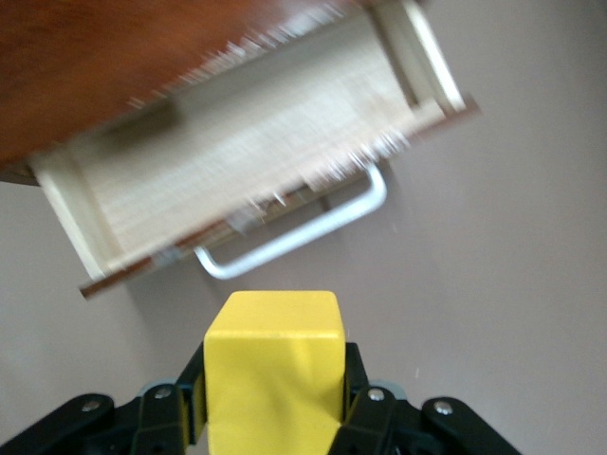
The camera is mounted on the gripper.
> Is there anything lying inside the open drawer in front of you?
No, it's empty.
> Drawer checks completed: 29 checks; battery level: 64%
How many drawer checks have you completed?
I have completed 29 drawer checks.
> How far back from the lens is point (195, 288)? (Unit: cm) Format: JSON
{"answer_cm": 45.4}
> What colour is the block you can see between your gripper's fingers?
Yellow.
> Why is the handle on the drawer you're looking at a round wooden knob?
It isn't a round wooden knob; it's a pale, bar-shaped handle.
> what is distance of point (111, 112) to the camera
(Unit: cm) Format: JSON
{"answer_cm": 24.0}
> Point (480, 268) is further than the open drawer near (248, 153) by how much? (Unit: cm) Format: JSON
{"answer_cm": 13.5}
